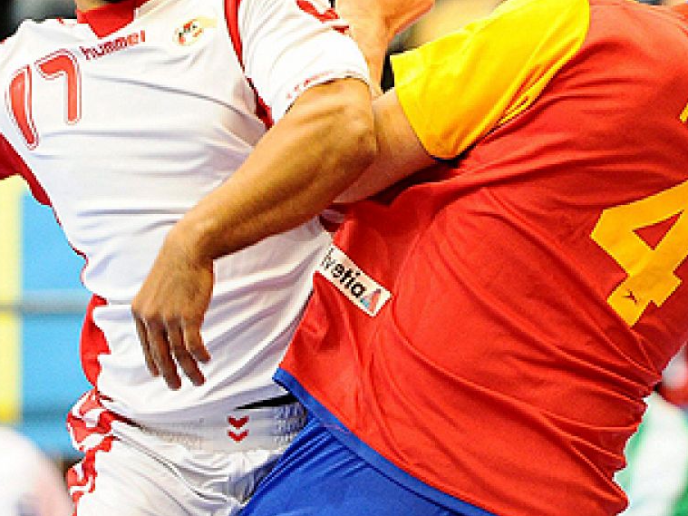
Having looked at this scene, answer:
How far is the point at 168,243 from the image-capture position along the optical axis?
6806mm

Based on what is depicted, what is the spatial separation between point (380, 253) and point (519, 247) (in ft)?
1.35

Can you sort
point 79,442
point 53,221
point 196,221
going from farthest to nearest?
1. point 53,221
2. point 79,442
3. point 196,221

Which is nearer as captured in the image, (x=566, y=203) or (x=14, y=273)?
(x=566, y=203)

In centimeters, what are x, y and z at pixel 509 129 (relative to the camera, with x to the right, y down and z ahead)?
(30, -24, 709)

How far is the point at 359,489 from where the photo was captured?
7134 millimetres

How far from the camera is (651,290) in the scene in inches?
283

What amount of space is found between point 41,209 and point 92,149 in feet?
25.0

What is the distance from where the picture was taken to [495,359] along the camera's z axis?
7055 millimetres

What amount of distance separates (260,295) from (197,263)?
3.11ft

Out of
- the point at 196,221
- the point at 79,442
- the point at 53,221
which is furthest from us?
the point at 53,221

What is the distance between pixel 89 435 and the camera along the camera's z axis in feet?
26.2

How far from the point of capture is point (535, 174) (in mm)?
7029

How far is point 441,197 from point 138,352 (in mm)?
870

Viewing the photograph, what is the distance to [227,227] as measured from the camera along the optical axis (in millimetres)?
6779

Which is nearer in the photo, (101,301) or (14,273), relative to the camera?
(101,301)

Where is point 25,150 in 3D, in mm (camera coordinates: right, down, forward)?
(-659, -224, 7969)

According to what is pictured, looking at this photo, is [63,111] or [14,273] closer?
[63,111]

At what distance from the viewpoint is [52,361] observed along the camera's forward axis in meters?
15.5

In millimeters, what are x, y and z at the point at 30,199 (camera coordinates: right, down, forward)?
(-1247, -231, 15298)

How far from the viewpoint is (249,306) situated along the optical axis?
25.2 ft

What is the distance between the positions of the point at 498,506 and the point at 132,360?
106cm

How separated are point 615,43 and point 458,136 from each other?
338mm
